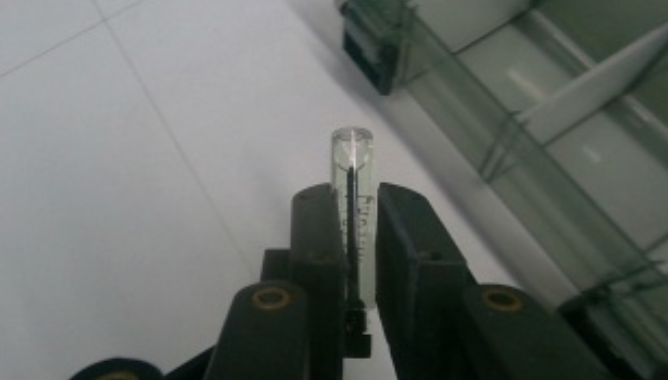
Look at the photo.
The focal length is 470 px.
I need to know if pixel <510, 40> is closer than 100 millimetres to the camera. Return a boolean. false
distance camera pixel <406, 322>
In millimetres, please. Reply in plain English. The camera is 77 millimetres from pixel <406, 322>.
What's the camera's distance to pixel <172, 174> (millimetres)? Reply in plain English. The camera is 172 millimetres from pixel <172, 174>.
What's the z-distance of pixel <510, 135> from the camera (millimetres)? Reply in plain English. It's roughly 130 millimetres from the lens.
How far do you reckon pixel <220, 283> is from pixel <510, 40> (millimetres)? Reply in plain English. I'd say 141 millimetres.
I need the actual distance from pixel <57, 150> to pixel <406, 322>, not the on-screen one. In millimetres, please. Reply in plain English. Just about 161 millimetres.
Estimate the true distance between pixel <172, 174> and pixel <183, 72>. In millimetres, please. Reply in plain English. Around 45 millimetres.
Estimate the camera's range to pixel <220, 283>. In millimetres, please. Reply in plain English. It's 156 millimetres away.
